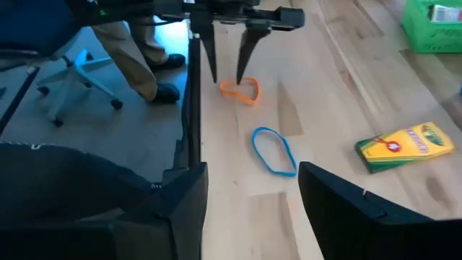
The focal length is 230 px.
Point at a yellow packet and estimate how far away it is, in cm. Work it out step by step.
Location: (417, 143)
Edges: (361, 158), (446, 135)
Size in pixels = √((446 − 361)² + (158 − 135)²) = 88 px
Actual size ≈ 10.1 cm
Distance = focal length × actual size / size in pixels = 230 × 10.1 / 88 = 26.4 cm
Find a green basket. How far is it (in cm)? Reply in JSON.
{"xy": [435, 38], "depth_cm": 33.6}
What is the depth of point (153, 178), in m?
1.187
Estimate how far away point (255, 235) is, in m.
0.237
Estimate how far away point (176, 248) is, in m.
0.063
